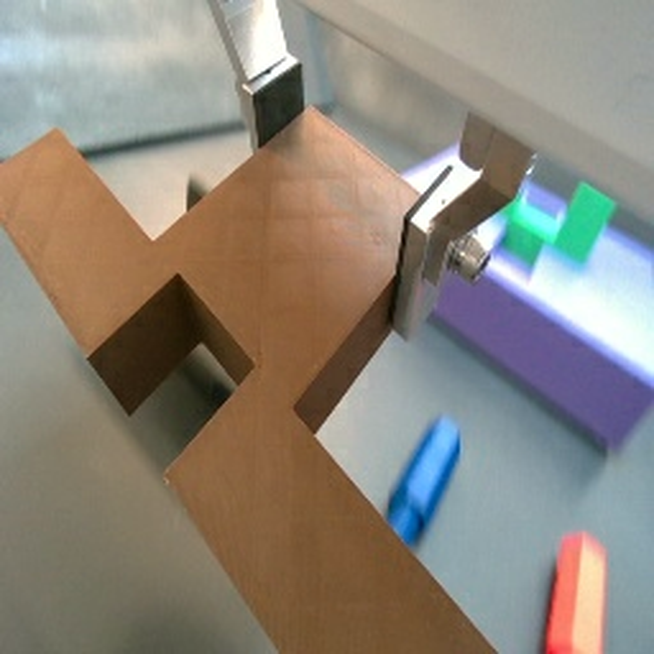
- the spot at (484,417) observed depth: 0.284 meters.
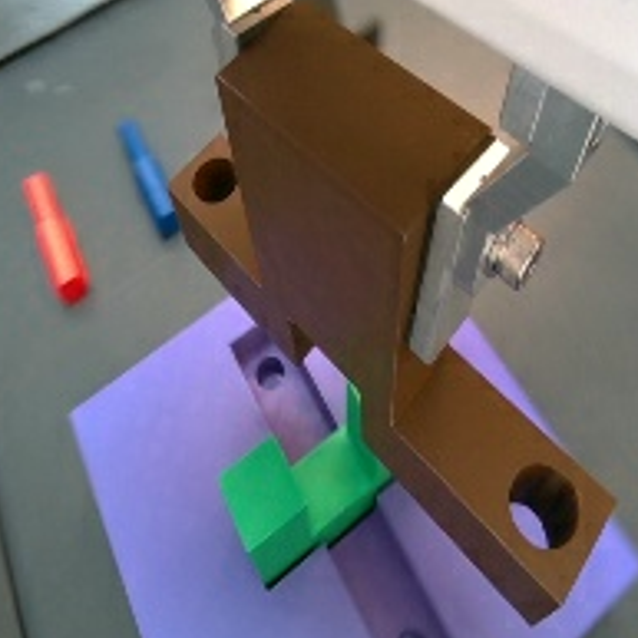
- the spot at (18,398) observed depth: 0.374 meters.
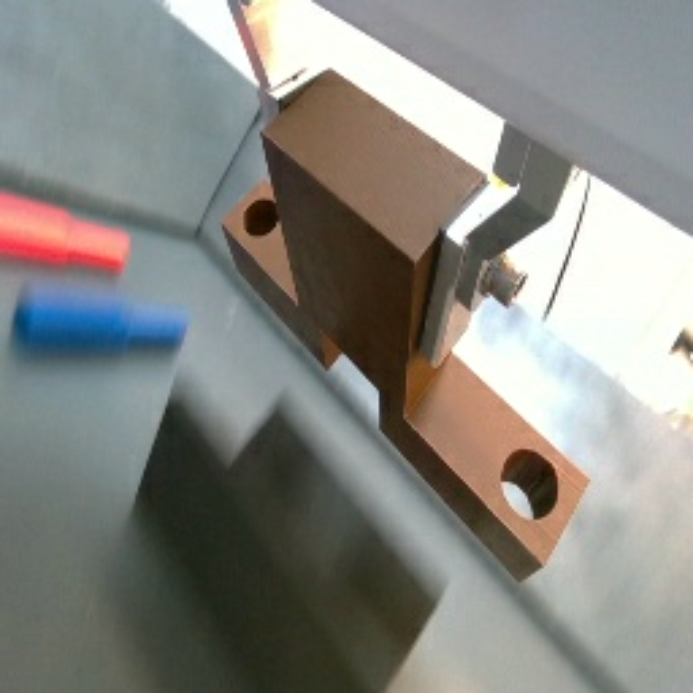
- the spot at (228,253) observed depth: 0.494 meters.
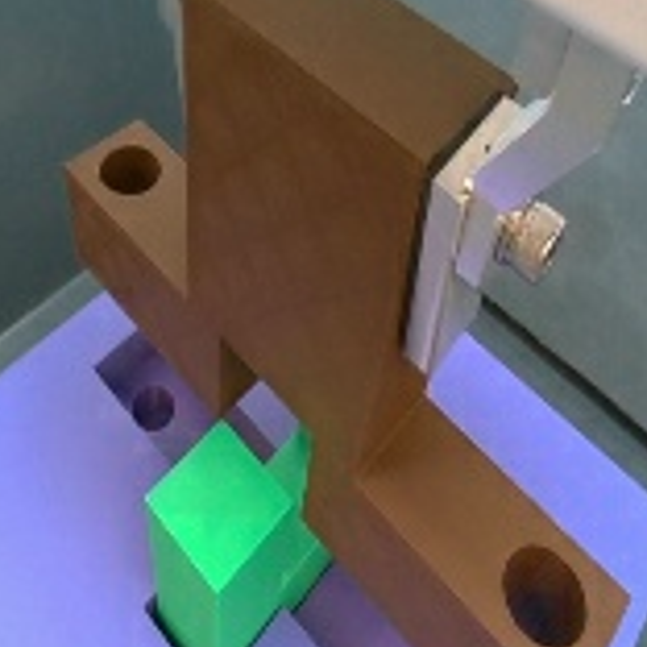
- the spot at (503,221) observed depth: 0.107 meters.
